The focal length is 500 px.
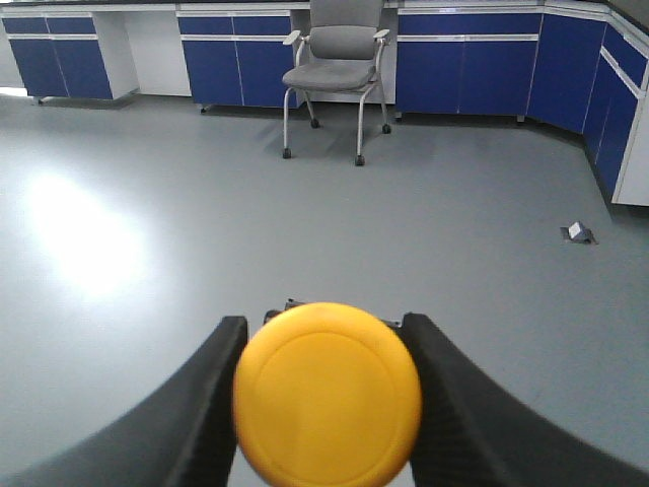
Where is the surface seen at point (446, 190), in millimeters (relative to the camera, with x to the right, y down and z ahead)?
(600, -181, 2460)

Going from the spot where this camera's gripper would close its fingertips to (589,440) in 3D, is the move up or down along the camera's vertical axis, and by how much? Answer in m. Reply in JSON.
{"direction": "down", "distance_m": 0.505}

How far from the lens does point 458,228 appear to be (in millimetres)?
2143

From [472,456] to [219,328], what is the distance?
2.26 inches

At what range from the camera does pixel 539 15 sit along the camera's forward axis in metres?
2.810

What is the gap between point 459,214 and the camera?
2.244m

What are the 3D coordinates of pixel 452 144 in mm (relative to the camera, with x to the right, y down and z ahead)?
(754, -486, 2948)

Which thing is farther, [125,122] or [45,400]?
[125,122]

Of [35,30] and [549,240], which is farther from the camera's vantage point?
[35,30]

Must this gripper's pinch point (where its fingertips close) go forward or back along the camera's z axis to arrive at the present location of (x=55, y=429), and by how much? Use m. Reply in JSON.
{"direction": "forward", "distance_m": 1.231}

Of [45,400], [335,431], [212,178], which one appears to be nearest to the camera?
[335,431]

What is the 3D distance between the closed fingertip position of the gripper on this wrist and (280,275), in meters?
1.798

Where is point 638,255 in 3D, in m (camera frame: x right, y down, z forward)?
(1.197, 0.107, 1.929)

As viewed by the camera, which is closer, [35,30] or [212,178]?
[212,178]

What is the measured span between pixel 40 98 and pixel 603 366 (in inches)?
169.76

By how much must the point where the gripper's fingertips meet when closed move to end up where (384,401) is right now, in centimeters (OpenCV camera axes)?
(1.1, 0.3, -2.5)

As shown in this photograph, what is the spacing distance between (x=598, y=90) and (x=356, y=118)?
147.7 cm

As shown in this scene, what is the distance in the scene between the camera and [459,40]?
2.978 metres

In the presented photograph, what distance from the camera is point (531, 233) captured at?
2.091m

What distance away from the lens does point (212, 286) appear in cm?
186.6

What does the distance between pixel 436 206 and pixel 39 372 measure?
5.524ft

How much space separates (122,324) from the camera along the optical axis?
170.4cm

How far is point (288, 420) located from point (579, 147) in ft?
10.233

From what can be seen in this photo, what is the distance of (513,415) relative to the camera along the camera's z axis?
7.7 centimetres

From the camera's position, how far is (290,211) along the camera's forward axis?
7.667ft

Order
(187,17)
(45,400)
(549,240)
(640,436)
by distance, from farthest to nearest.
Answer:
(187,17)
(549,240)
(45,400)
(640,436)

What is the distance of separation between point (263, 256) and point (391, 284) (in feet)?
1.768
